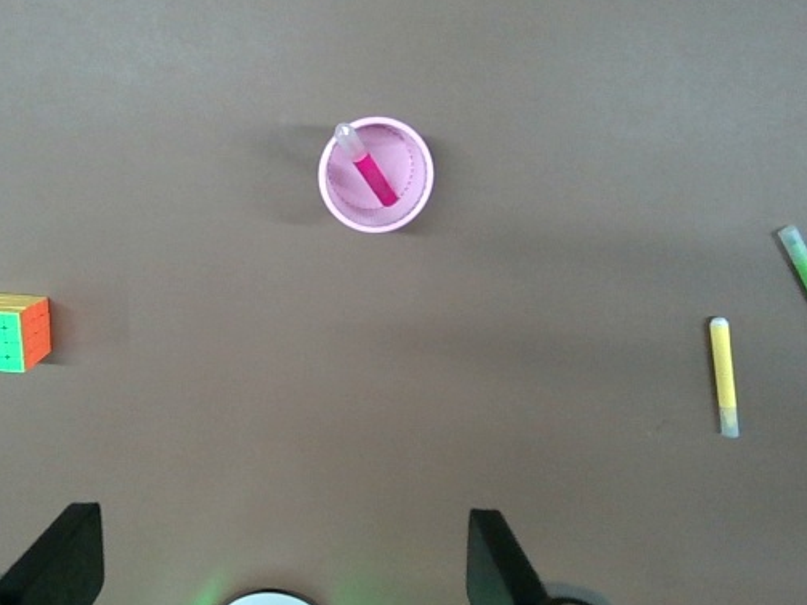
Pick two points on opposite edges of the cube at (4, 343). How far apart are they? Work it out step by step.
True size ≈ 7.6 cm
Endpoints: (4, 294), (4, 371)
Size in pixels = 371 − 294 = 77 px
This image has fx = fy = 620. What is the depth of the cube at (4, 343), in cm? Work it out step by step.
Depth = focal length × true size / size in pixels = 620 × 7.6 / 77 = 61.2 cm
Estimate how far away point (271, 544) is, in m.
0.70
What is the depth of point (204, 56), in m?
0.56
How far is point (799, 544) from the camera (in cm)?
68.3
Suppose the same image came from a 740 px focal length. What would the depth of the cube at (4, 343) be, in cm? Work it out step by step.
Depth = focal length × true size / size in pixels = 740 × 7.6 / 77 = 73.0 cm
